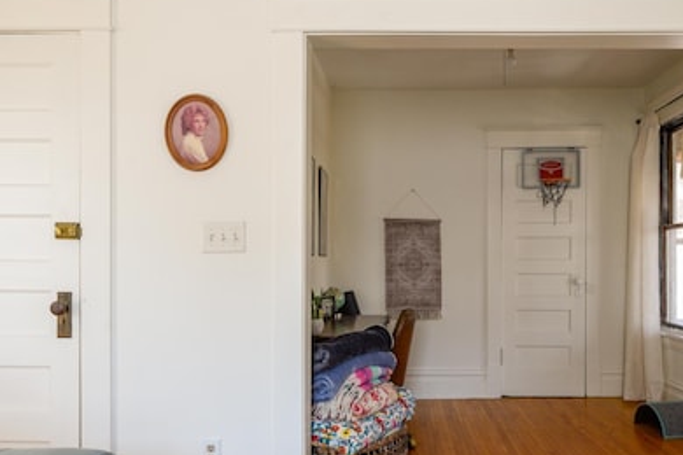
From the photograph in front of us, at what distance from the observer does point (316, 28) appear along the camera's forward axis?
7.32 feet

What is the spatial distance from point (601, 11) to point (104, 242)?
2.19 m

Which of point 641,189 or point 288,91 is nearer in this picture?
point 288,91

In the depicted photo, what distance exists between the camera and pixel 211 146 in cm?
227

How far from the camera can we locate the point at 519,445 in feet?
10.7

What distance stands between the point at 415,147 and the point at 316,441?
2.65 m

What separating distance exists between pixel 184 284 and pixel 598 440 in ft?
8.87

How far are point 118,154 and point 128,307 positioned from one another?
617 millimetres

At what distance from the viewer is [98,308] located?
2.29 meters

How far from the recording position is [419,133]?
14.6 ft

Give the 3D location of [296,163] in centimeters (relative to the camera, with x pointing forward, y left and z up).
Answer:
(224, 17, 26)

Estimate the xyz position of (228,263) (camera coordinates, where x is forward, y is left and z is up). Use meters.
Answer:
(2.28, 0.45, -0.15)

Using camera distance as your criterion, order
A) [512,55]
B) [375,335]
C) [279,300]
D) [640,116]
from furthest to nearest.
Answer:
[640,116] → [512,55] → [375,335] → [279,300]

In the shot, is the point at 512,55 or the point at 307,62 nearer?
the point at 307,62

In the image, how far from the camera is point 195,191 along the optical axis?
7.53 feet

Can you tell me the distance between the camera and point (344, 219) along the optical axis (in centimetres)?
448

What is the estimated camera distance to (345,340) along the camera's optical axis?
100 inches

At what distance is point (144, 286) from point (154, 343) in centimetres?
24

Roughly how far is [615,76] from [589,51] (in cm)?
68

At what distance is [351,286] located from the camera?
445 cm

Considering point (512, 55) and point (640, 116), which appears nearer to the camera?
point (512, 55)

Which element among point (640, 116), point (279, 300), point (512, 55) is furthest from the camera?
point (640, 116)

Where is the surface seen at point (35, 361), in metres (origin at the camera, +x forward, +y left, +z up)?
(2.31, 1.21, -0.54)
